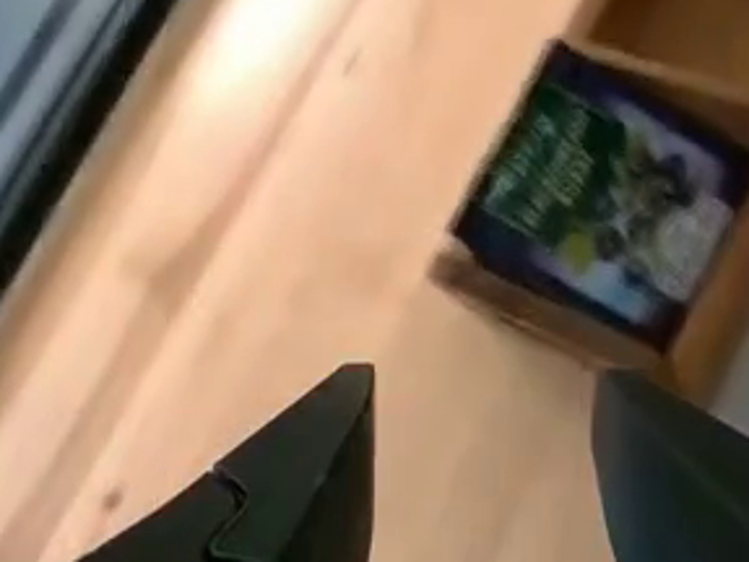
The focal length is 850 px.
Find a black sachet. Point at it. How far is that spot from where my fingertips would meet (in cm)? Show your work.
Where the fingertips would meet: pixel (499, 413), depth ≈ 11.0 cm
Black sachet: pixel (604, 209), depth ≈ 24.8 cm
Ahead = object depth - fingertip depth = 24.8 - 11.0 = 13.8 cm
Right of the fingertips ≈ 4.4 cm
Down from the fingertips ≈ -3.6 cm
Total distance = √(ahead² + right² + down²) = √(13.8² + 4.4² + (-3.6)²) = 14.9 cm
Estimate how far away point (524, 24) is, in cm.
32.7
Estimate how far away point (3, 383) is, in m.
0.37
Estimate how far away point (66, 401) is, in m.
0.35
